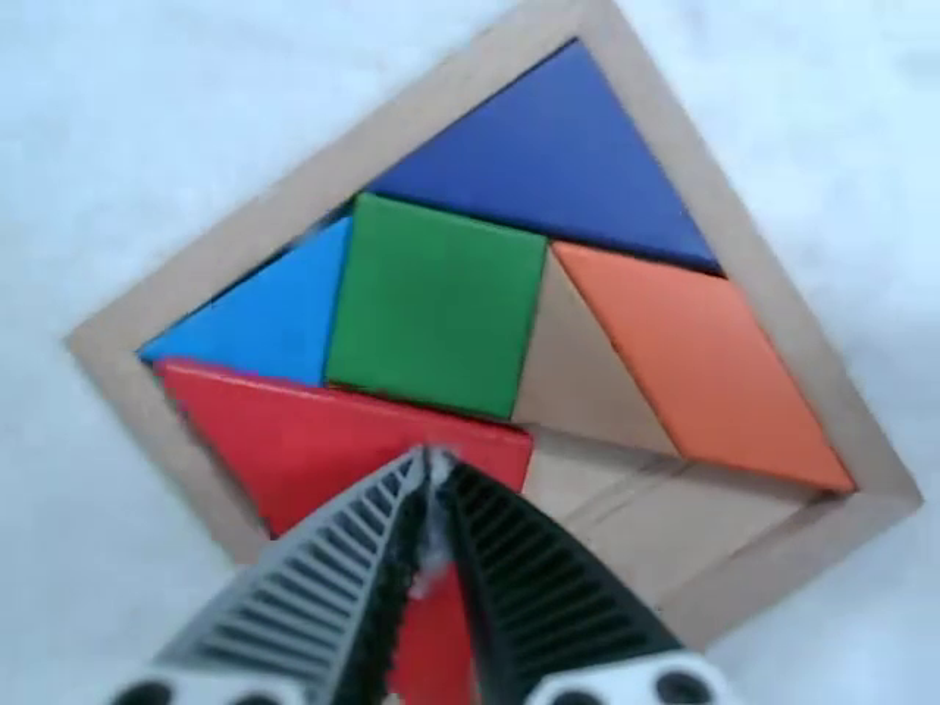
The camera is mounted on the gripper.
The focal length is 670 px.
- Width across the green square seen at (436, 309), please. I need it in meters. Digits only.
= 0.034
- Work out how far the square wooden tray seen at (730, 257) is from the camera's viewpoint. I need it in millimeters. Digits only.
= 115
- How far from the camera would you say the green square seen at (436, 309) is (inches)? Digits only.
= 4.5
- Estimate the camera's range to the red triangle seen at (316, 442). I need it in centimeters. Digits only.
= 12.1
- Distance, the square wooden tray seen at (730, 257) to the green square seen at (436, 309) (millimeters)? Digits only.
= 51
